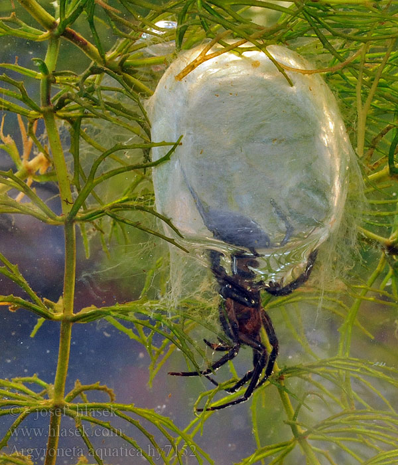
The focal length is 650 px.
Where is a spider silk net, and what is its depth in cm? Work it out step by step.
Location: (251, 165)
Opposite edges: (231, 53), (272, 280)
Size in pixels = √((272 - 231)² + (280 - 53)²) = 231 px
Real size ≈ 2.0 cm
Depth = focal length × real size / size in pixels = 650 × 2.0 / 231 = 5.6 cm
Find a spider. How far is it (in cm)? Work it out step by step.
Location: (244, 297)
Opposite edges: (242, 215), (244, 400)
Size in pixels = √((244 - 242)² + (400 - 215)²) = 185 px
Real size ≈ 1.9 cm
Depth = focal length × real size / size in pixels = 650 × 1.9 / 185 = 6.7 cm
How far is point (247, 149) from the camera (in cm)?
5.7
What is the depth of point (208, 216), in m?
0.06
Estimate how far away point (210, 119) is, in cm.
5.7
